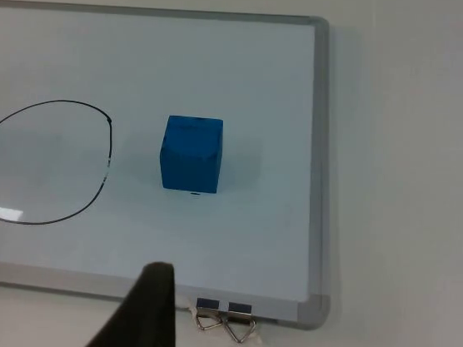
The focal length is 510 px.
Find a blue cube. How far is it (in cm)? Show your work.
Location: (191, 147)
Edge pixels: (188, 189), (193, 117)
Span in the image = sqrt((193 - 188)**2 + (189 - 117)**2) = 72 px
Physical span ~ 6.7 cm
Distance = focal length * physical span / span in the image = 510 * 6.7 / 72 = 47.5 cm
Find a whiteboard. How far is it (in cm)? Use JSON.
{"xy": [141, 66], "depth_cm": 59.2}
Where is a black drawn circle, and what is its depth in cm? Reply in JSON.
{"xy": [73, 101], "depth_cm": 55.9}
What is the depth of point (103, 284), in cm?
42.0
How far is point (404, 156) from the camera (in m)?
0.495
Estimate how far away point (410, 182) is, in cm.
47.5
